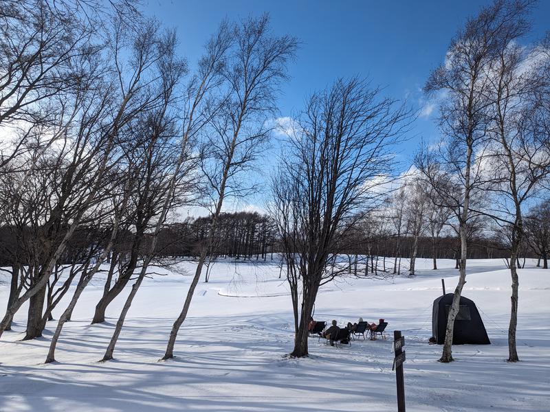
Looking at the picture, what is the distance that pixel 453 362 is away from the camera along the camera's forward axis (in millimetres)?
8797

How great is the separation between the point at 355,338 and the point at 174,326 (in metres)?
8.25

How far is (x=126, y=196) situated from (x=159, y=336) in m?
7.35

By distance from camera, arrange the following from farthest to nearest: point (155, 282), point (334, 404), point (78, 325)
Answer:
point (155, 282), point (78, 325), point (334, 404)

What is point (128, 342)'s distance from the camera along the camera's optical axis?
38.5ft

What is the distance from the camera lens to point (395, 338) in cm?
441

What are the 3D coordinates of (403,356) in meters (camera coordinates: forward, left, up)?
(4.27, -1.64, -1.93)

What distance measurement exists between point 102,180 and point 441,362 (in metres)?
9.48

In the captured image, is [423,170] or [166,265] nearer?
[423,170]

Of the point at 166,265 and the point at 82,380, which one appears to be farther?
the point at 166,265

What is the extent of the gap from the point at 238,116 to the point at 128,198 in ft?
12.3

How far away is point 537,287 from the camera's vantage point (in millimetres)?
19891

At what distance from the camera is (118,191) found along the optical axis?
866 cm

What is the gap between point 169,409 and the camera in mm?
4758

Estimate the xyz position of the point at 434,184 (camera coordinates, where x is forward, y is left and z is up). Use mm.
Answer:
(9398, -4486, 610)

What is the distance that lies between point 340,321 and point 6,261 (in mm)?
16041

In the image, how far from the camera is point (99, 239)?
1320cm

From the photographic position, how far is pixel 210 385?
6012 millimetres

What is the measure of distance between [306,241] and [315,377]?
11.7ft

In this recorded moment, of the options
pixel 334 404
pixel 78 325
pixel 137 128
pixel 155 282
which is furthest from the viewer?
pixel 155 282

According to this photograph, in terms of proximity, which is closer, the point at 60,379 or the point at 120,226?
the point at 60,379

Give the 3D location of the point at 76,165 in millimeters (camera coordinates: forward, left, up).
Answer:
(6496, 3864, 797)

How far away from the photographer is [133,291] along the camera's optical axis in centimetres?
904
